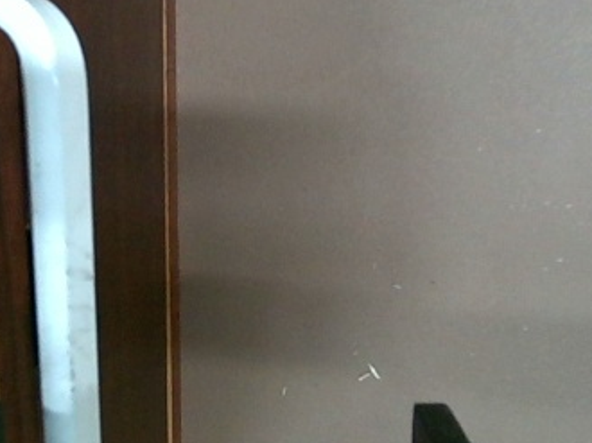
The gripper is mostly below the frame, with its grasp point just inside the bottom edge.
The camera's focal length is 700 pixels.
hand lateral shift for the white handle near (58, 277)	Left 29 millimetres.
